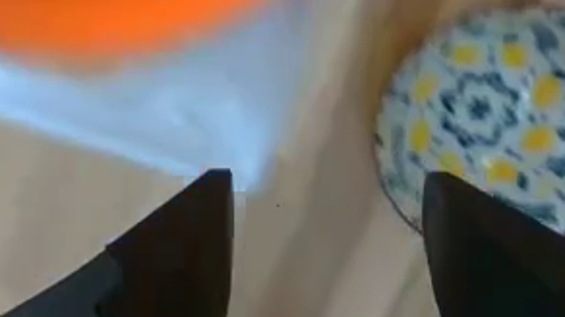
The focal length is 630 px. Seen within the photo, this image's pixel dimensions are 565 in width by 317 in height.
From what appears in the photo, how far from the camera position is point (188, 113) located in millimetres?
337

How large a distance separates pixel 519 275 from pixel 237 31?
264 mm

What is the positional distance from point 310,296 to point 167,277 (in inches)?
12.41

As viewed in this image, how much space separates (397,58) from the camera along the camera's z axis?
0.326 meters

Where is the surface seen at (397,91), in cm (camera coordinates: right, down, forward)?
(5.8, -3.4, 31.6)

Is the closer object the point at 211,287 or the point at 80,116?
the point at 211,287

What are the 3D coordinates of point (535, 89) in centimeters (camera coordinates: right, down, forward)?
(12.6, -3.5, 31.1)

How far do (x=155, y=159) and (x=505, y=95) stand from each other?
18.9cm

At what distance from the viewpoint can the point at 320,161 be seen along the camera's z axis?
0.346 metres

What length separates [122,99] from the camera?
33.4 cm

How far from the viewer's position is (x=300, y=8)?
31.7 centimetres

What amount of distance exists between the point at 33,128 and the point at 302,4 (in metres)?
0.160

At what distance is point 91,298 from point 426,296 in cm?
33.4

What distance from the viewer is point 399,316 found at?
379mm

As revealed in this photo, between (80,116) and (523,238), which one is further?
(80,116)

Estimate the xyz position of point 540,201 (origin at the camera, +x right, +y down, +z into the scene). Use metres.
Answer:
(0.130, 0.021, 0.318)

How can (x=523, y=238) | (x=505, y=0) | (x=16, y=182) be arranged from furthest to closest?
(x=16, y=182)
(x=505, y=0)
(x=523, y=238)

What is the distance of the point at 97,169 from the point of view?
348 millimetres

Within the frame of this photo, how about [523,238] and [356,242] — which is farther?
[356,242]

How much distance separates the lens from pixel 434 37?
317 mm

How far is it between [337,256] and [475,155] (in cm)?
9.7

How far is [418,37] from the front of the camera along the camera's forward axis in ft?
1.057

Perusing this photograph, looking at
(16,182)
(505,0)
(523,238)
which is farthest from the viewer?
(16,182)
